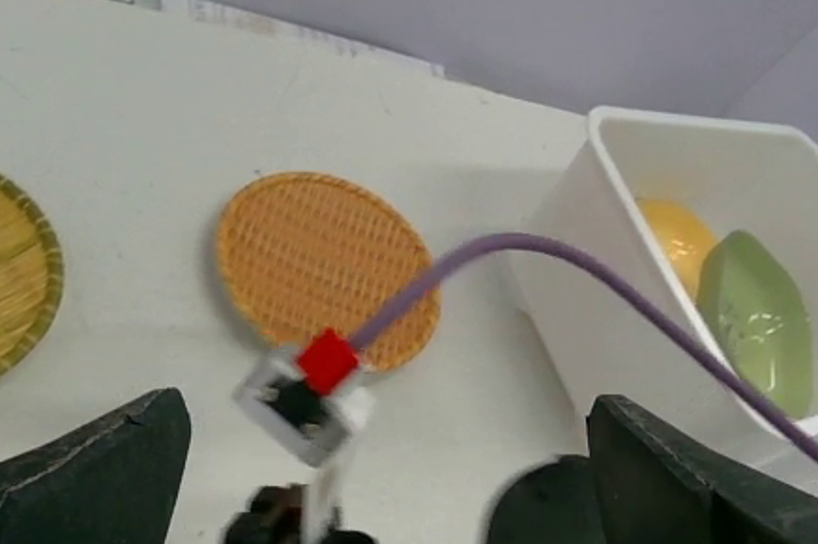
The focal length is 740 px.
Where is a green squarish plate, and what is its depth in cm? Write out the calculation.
Location: (751, 301)
Endpoints: (715, 248), (811, 397)
Apparent span = √((811 − 715)² + (397 − 248)²) = 177 px
Real span ≈ 15.3 cm
Depth = focal length × real span / apparent span = 740 × 15.3 / 177 = 64.0 cm
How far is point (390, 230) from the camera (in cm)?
59.5
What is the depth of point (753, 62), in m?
0.906
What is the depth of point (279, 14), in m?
0.711
